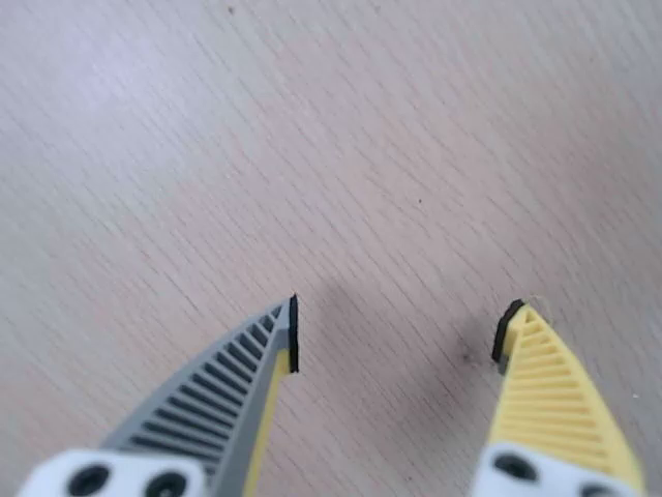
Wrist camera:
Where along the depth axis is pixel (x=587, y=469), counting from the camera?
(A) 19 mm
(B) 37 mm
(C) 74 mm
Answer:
C
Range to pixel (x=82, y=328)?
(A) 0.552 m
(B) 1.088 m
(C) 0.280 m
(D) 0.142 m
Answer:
D
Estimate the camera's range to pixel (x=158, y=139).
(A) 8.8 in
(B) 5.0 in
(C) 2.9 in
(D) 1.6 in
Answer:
B
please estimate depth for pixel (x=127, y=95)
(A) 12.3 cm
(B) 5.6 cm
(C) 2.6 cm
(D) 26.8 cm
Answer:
A
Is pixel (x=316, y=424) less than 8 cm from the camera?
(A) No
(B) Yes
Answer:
A
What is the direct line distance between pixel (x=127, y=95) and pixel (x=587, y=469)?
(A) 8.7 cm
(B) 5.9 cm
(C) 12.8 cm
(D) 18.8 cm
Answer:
C
